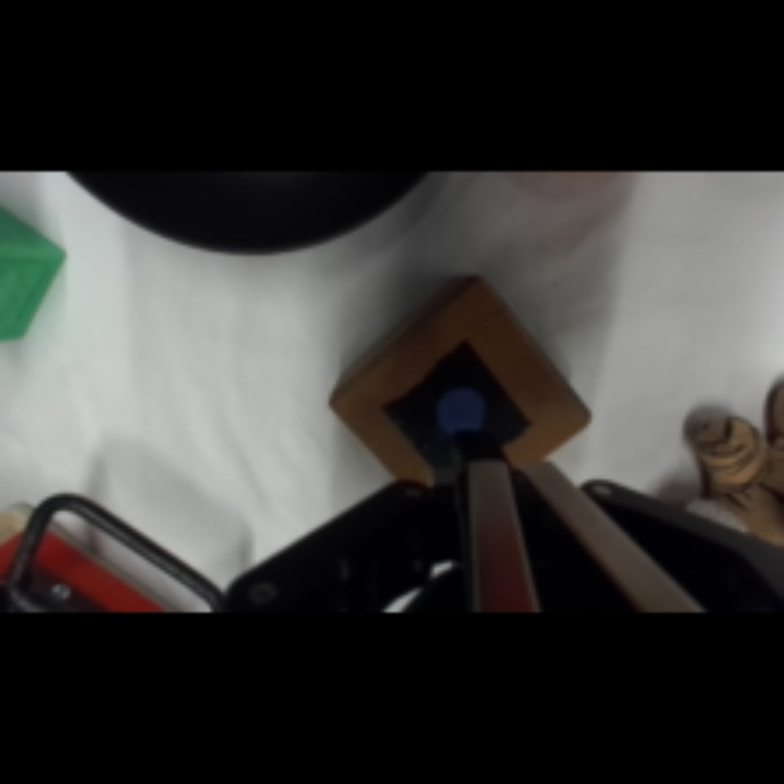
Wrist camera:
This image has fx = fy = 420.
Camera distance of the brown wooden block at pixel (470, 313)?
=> 182 mm
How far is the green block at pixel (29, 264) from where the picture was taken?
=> 197 mm
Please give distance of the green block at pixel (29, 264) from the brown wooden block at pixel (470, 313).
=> 205 mm
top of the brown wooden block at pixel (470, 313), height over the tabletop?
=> 40 mm
